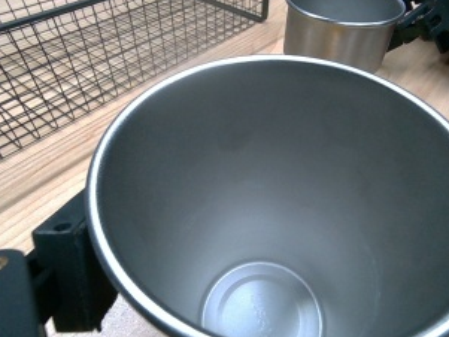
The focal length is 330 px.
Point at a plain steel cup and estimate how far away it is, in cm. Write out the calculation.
Position in the image: (351, 27)
Edges: (289, 11), (391, 33)
Size in the image = √((391 - 289)² + (33 - 11)²) = 104 px
Physical size ≈ 6.4 cm
Distance from the camera = focal length × physical size / size in the image = 330 × 6.4 / 104 = 20.3 cm
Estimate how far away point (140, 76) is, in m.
0.289
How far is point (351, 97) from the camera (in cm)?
8.8
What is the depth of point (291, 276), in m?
0.137
